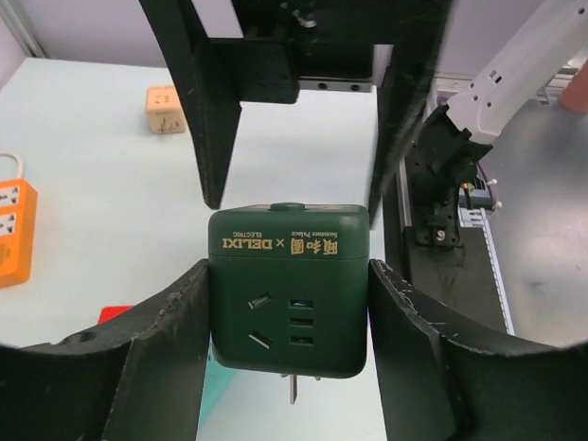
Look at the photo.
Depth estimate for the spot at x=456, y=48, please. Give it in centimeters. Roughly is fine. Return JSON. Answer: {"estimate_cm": 72}
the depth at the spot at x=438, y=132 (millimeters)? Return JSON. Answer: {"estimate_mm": 485}
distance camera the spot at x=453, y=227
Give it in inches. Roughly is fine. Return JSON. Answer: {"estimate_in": 21}
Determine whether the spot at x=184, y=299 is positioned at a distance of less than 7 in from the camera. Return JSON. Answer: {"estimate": true}
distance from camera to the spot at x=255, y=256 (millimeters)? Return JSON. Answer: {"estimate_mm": 128}
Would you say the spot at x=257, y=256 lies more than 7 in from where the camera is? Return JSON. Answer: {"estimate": false}
